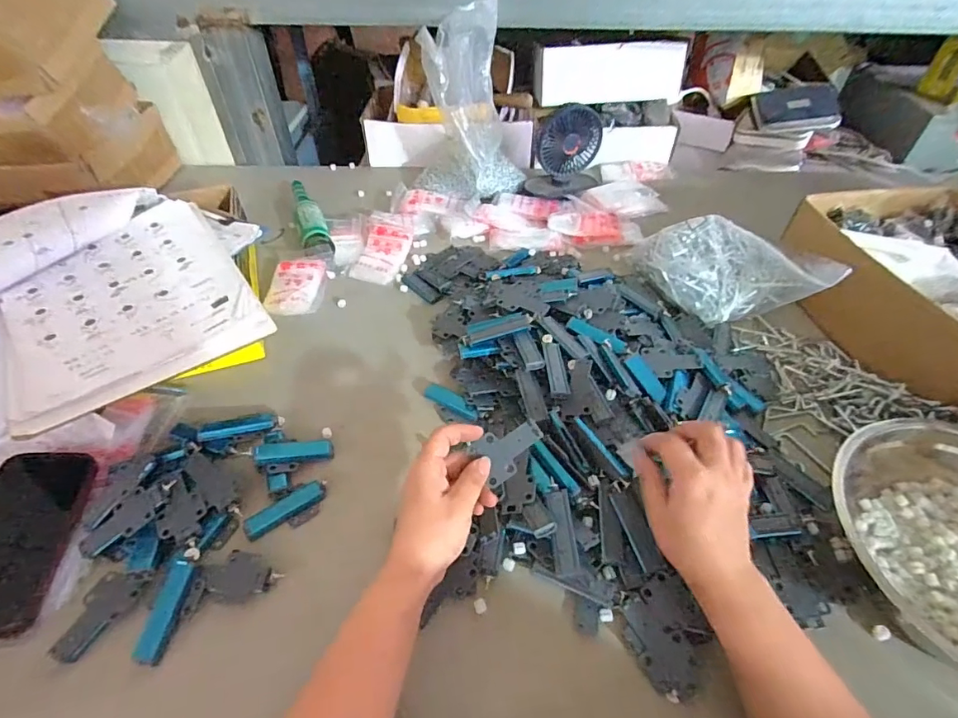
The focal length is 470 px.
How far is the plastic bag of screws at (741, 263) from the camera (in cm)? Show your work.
Endpoints: (633, 254), (851, 271)
Physical size ≈ 30.9 cm
Size in pixels = √((851 − 633)² + (271 − 254)²) = 219 px
Distance = focal length × physical size / size in pixels = 470 × 30.9 / 219 = 66.3 cm
